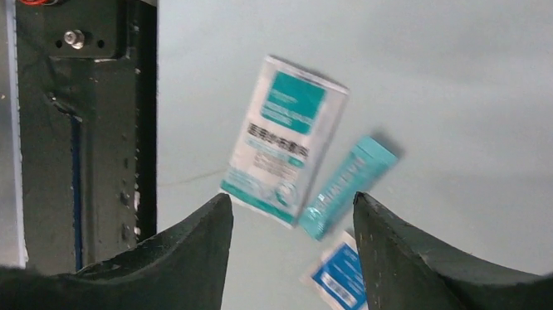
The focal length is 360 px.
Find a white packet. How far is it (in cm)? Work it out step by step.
Position in the image: (296, 107)
Endpoints: (253, 209), (308, 72)
Size in pixels = √((308 - 253)² + (209 - 72)²) = 148 px
True size ≈ 10.0 cm
Depth = focal length × true size / size in pixels = 360 × 10.0 / 148 = 24.3 cm
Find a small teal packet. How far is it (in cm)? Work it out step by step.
Position in the image: (369, 159)
Endpoints: (302, 227), (382, 146)
Size in pixels = √((382 - 302)² + (227 - 146)²) = 114 px
True size ≈ 7.5 cm
Depth = focal length × true size / size in pixels = 360 × 7.5 / 114 = 23.7 cm
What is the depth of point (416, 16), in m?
0.21
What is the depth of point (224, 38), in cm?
24.4
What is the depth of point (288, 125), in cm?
23.6
